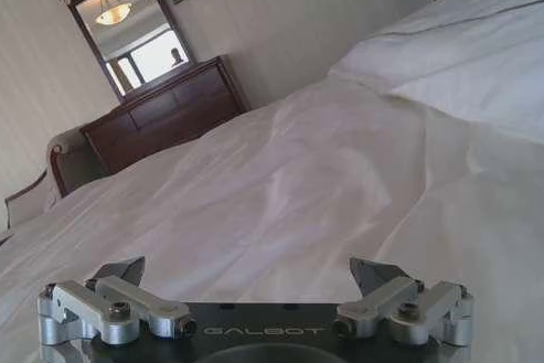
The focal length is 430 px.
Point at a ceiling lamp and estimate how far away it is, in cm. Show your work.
Location: (114, 11)
Edges: (101, 5), (125, 18)
Apparent size = √((125 - 101)² + (18 - 5)²) = 27 px
Real size ≈ 21.3 cm
Depth = focal length × real size / apparent size = 430 × 21.3 / 27 = 339.2 cm
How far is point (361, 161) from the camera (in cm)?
53.2
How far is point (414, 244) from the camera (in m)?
0.300
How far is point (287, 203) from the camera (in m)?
0.526
